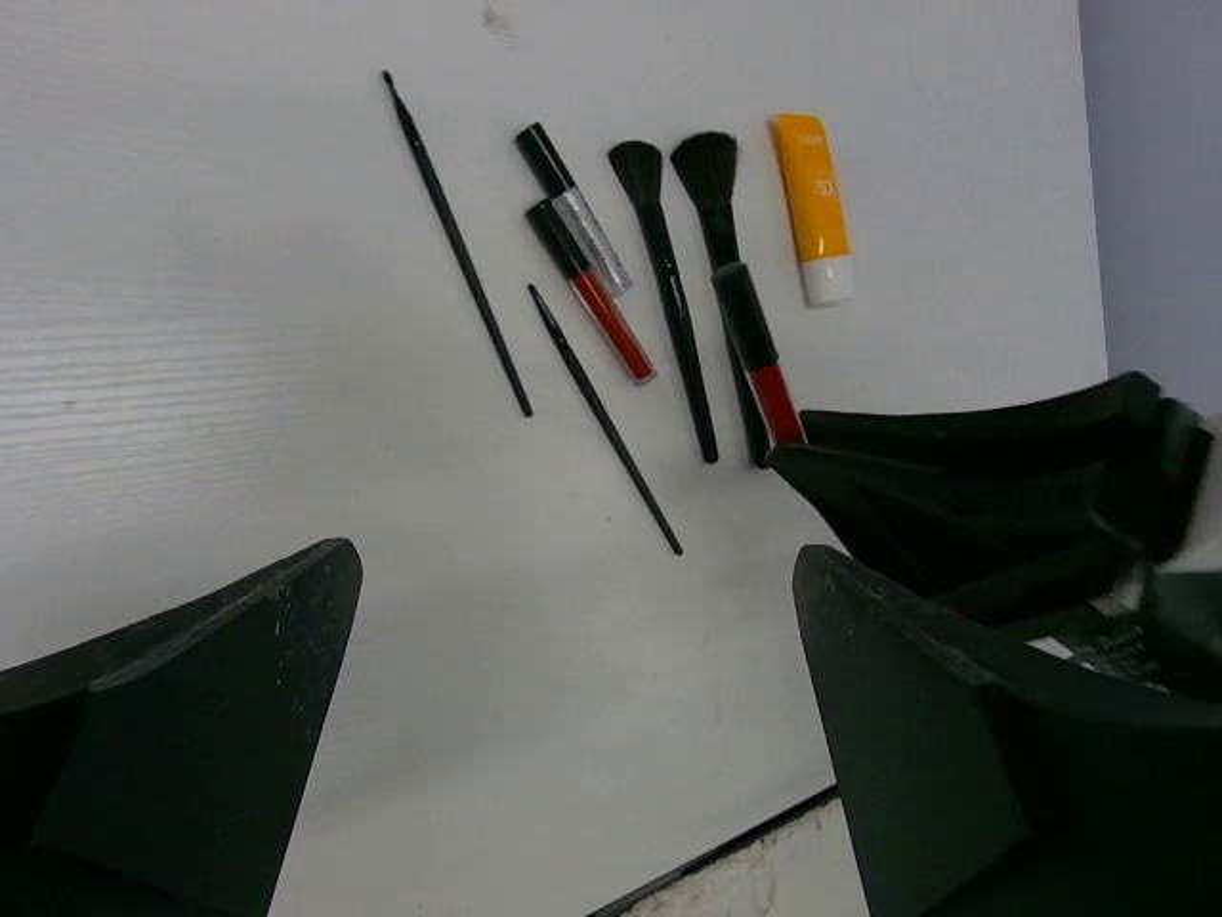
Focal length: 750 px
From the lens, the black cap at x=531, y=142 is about 34.8 cm away.
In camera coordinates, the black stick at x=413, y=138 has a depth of 32.3 cm.
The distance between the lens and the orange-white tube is 44.6 cm.
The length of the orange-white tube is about 11.5 cm.
